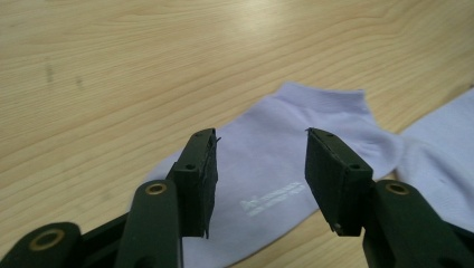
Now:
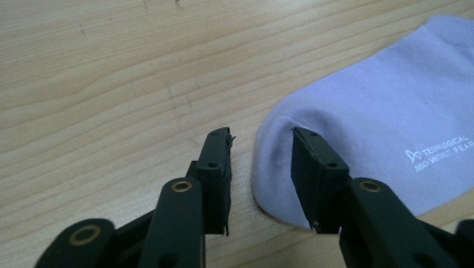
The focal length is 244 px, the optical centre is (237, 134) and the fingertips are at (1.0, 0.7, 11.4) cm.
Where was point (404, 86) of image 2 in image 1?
[256, 143]
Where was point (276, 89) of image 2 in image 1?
[154, 155]
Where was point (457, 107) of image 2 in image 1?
[294, 157]
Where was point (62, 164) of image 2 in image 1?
out of view
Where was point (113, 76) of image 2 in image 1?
[13, 156]
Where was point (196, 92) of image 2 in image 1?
[87, 163]
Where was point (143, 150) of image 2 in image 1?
[34, 221]
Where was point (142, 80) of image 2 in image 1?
[41, 157]
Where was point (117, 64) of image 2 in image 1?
[18, 144]
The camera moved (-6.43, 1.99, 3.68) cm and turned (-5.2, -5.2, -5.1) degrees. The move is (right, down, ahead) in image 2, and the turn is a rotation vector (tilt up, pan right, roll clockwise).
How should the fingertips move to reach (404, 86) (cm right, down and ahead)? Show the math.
Match in image 1: (256, 143)
Lens distortion: small
Without the rotation = (256, 143) rotated by (5.2, 5.2, 5.1) degrees = (279, 123)
Shift in x = 279 - 404 = -125 px
Pixels from centre = 279 - 237 = 42 px
Depth = (focal length × move right - pixels from centre × move ahead) / shift = (244 × (-6.43) - 42 × 3.68) / (-125) = (-1568.92 - 154.56) / (-125) = -1723.48 / (-125) = 13.8 cm
Right of the camera ≈ 9.6 cm
Down from the camera ≈ -2.7 cm
From the fingertips = (right, down, depth) - fingertips = (9.6, -2.7, 13.8) - (1.0, 0.7, 11.4) = (8.6, -3.4, 2.4) cm
Between the fingers? no
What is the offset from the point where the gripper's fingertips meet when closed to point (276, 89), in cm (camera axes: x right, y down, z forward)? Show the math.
Match in image 1: (154, 155)
Lens distortion: small
Without the rotation = (154, 155) rotated by (5.2, 5.2, 5.1) degrees = (178, 126)
Shift in x = 178 - 276 = -98 px
Pixels from centre = 178 - 237 = -59 px
Depth = (focal length × move right - pixels from centre × move ahead) / shift = (244 × (-6.43) - (-59) × 3.68) / (-98) = (-1568.92 - (-217.12)) / (-98) = -1351.8 / (-98) = 13.8 cm
Right of the camera = (x - centre x) × depth / focal length = (276 - 237) × 13.8 / 244 = 2.2 cm
Down from the camera = (y - centre y) × depth / focal length = (89 - 134) × 13.8 / 244 = -2.5 cm
From the fingertips = (right, down, depth) - fingertips = (2.2, -2.5, 13.8) - (1.0, 0.7, 11.4) = (1.2, -3.2, 2.4) cm
Between the fingers? no
